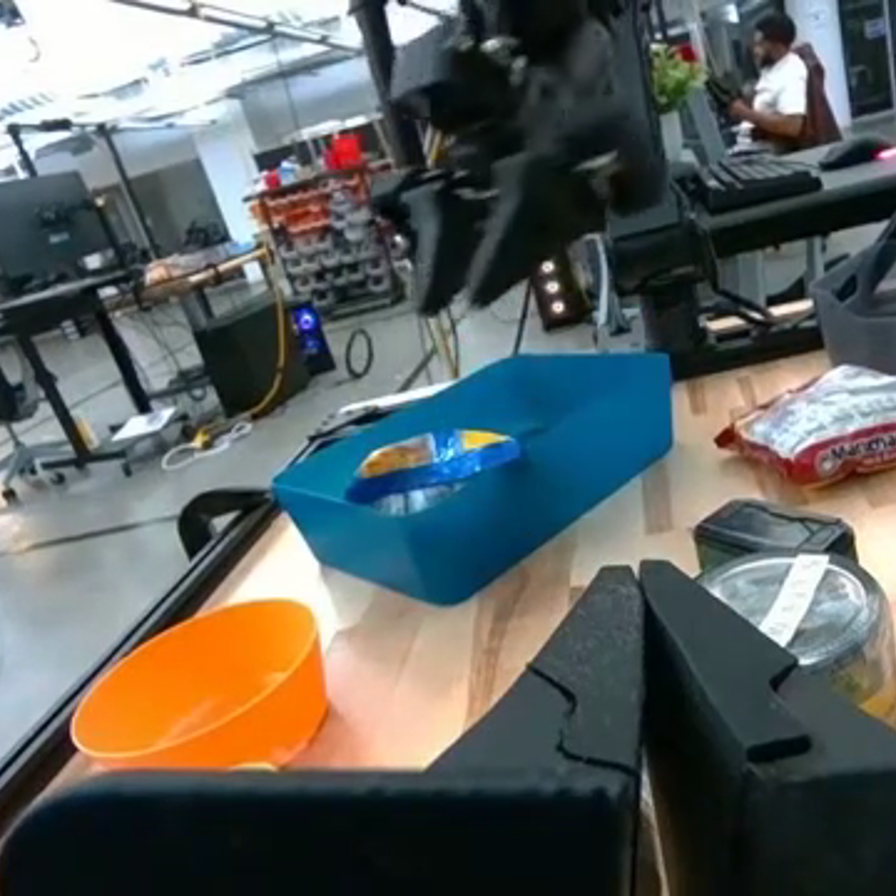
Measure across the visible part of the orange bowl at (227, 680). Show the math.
Physical size ≈ 11.8 cm
Opposite edges: (88, 691), (322, 680)
Apparent size = sqrt((322 - 88)^2 + (691 - 680)^2) = 234 px
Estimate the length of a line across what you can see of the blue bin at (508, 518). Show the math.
Physical size ≈ 27.6 cm
Opposite edges: (319, 562), (668, 385)
Apparent size = sqrt((668 - 319)^2 + (562 - 385)^2) = 391 px
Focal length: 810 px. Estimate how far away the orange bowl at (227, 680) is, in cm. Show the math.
Depth = focal length * physical size / apparent size = 810 * 11.8 / 234 = 40.8 cm
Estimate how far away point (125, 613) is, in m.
2.697
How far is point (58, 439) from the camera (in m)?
4.461
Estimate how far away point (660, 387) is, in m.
0.585
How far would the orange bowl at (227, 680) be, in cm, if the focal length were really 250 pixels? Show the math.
Depth = focal length * physical size / apparent size = 250 * 11.8 / 234 = 12.6 cm
